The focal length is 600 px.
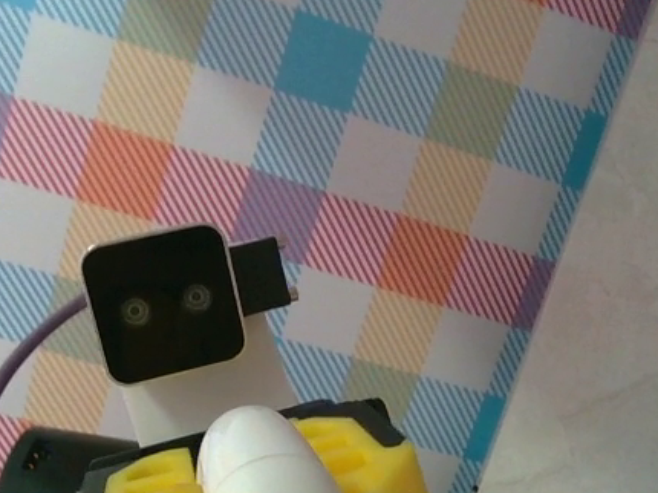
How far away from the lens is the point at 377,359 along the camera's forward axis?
27.98 inches

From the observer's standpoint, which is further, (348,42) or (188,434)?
(348,42)

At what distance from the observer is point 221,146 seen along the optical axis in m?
0.66

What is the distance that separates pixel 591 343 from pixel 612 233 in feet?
0.35

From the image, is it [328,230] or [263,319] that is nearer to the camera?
[263,319]

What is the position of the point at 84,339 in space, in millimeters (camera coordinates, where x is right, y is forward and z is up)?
(-278, 657, -105)

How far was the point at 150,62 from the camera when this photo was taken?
2.113ft

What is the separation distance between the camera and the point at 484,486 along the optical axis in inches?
25.48

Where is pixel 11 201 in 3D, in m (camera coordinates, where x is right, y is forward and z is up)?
(-0.345, 0.631, 0.050)

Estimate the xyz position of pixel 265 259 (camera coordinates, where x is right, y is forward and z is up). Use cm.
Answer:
(-2.0, 18.7, -0.4)

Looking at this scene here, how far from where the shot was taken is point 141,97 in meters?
0.65

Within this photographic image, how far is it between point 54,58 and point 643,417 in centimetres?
64.5

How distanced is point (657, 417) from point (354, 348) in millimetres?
328

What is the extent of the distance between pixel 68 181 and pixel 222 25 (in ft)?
0.77

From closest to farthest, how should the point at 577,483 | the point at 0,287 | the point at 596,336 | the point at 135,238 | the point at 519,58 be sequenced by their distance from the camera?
the point at 135,238 → the point at 577,483 → the point at 596,336 → the point at 0,287 → the point at 519,58

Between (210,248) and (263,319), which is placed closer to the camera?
(210,248)

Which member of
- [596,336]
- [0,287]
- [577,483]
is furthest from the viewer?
[0,287]

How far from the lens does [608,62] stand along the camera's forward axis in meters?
0.73

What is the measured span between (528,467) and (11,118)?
640 millimetres

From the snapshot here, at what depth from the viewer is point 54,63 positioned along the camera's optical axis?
2.062ft

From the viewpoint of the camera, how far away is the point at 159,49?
0.64 metres

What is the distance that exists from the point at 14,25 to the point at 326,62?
33.1 centimetres

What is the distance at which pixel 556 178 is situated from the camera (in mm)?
729
